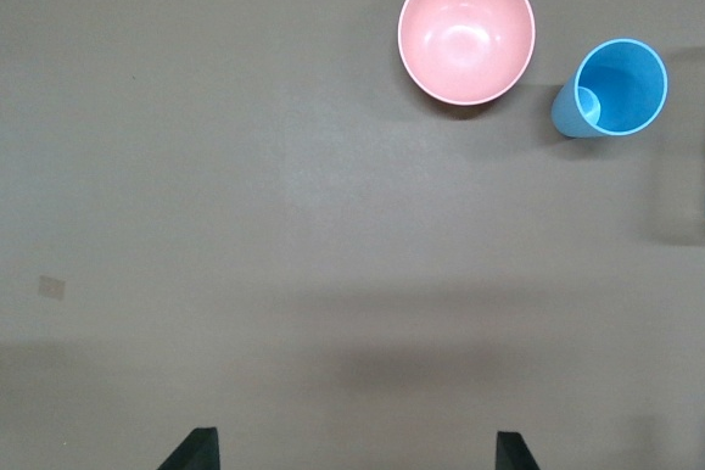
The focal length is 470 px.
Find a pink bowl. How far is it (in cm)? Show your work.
Pixel: (465, 38)
Opposite edges: (398, 40), (533, 40)
Size in pixels = 533 - 398 = 135 px
Real size ≈ 13.4 cm
Distance = focal length · real size / size in pixels = 470 · 13.4 / 135 = 46.7 cm
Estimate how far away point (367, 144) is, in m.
0.53
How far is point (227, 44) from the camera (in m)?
0.51
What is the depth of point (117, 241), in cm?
54.1
